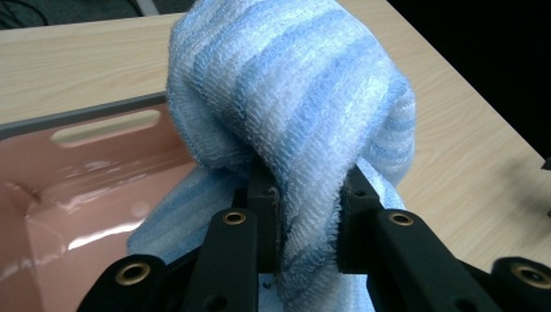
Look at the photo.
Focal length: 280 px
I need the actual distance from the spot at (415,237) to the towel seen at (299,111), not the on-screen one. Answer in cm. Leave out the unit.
4.5
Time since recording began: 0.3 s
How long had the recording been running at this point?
The recording had been running for 0.3 s.
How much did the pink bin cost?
Can't tell from the photo.
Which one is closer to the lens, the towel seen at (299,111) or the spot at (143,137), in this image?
towel seen at (299,111)
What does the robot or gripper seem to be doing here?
It seems to be handling a cloth next to a bin, perhaps moving it in or out.
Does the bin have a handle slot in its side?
Yes, there is an elongated opening near its rim.
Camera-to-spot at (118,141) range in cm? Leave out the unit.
26.0
